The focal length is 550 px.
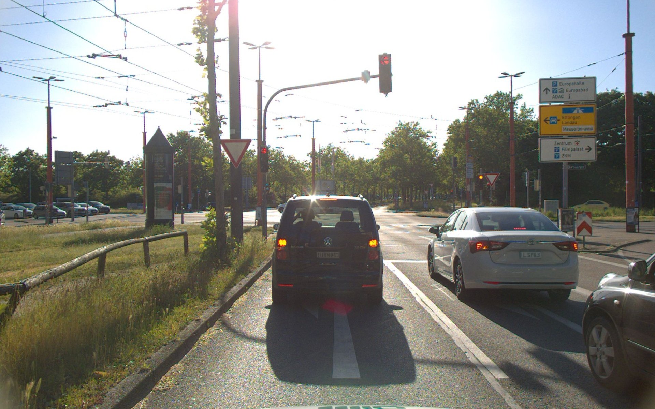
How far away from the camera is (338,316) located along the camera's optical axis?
297 inches

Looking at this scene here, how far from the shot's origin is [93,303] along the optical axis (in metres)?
5.29

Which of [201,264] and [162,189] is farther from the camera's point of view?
[162,189]

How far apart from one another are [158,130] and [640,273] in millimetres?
29018

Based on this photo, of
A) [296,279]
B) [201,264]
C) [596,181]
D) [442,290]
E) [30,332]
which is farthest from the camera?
[596,181]

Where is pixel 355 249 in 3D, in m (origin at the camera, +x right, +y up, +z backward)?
(0.33, -0.66, -7.96)

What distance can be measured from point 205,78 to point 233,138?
8.02 feet

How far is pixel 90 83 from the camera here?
23349 mm

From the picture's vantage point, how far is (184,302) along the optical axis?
24.4 feet

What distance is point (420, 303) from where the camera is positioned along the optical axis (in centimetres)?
861

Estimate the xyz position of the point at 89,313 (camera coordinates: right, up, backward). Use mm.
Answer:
(-2607, -1150, -5908)

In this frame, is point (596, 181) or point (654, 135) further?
point (596, 181)

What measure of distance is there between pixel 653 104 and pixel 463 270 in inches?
2571

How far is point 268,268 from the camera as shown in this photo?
1272cm

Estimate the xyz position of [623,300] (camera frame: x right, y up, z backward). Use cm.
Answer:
(237, -77, -449)

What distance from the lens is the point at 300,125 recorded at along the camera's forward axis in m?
32.6

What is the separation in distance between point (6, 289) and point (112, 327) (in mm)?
1104

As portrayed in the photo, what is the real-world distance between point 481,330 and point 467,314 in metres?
0.89

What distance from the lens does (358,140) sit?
36.8 metres

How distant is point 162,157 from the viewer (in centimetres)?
2981

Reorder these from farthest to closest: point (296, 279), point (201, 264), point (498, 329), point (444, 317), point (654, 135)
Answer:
point (654, 135) → point (201, 264) → point (296, 279) → point (444, 317) → point (498, 329)

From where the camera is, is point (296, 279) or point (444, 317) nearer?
point (444, 317)

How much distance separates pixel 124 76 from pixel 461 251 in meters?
17.2
